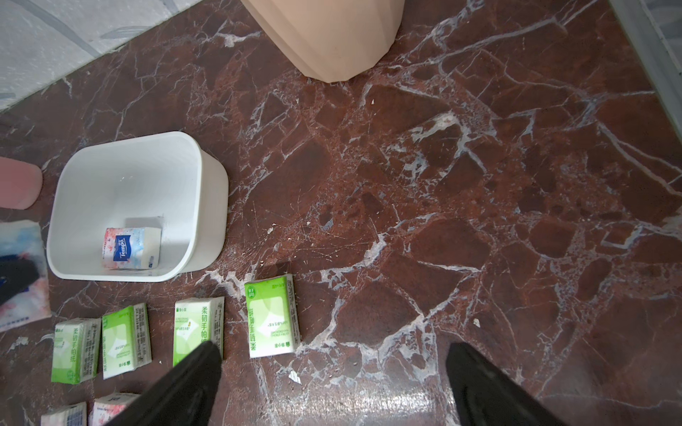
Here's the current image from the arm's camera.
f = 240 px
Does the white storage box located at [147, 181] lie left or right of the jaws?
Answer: left
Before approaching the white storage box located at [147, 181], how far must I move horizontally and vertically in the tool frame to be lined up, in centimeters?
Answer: 29.0 left, then 3.5 down
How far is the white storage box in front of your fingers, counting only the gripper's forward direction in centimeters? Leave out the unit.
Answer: 28.8
